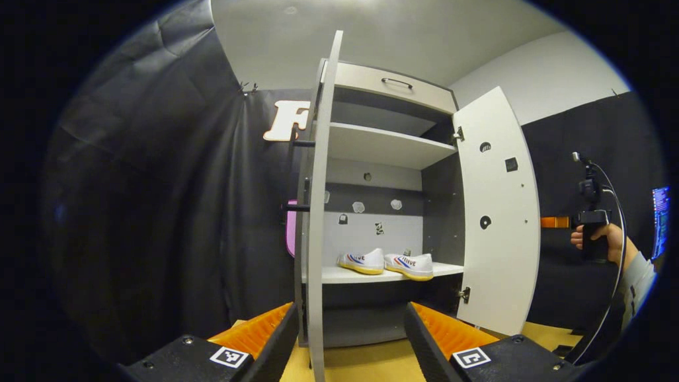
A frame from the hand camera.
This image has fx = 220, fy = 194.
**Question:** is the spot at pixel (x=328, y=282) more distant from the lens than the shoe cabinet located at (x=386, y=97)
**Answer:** no

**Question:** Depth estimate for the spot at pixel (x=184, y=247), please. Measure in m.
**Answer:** approximately 0.595 m

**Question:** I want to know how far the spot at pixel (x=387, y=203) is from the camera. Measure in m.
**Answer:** approximately 0.844 m

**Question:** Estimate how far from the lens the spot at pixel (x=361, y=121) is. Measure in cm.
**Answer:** approximately 83.7 cm

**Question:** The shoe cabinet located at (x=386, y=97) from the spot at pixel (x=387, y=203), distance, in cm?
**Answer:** approximately 47.2 cm

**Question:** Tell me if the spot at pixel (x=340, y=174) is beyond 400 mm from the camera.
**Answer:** yes

